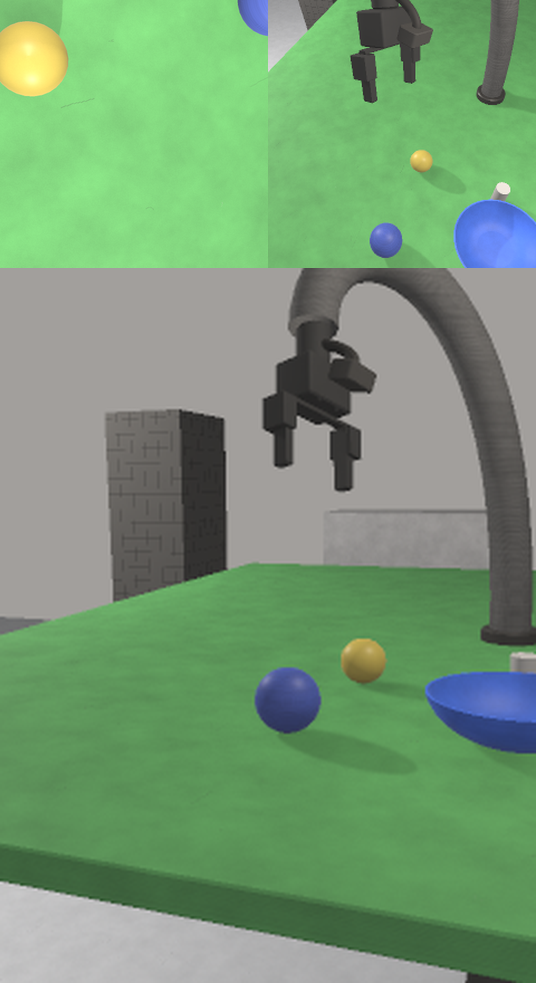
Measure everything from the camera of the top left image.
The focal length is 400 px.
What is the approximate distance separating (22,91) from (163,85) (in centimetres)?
12.7

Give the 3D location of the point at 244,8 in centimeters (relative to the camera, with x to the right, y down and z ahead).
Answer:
(9.4, -10.7, 33.5)

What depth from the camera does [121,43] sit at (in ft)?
1.166

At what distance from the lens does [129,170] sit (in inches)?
14.66

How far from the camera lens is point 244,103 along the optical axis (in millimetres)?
385

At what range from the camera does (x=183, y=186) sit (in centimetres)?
38.5

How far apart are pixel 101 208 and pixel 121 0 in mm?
188

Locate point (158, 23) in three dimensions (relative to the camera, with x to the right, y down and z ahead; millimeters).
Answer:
(22, -99, 359)

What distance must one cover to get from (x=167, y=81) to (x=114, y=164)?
3.55 inches

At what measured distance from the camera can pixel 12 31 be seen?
29.3 cm

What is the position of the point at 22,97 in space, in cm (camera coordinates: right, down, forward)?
(-9.4, -3.1, 34.6)

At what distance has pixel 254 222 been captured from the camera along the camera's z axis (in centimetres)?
40.6

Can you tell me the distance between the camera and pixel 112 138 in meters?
0.365

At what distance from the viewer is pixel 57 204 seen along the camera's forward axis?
1.195ft

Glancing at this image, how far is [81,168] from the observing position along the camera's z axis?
364mm
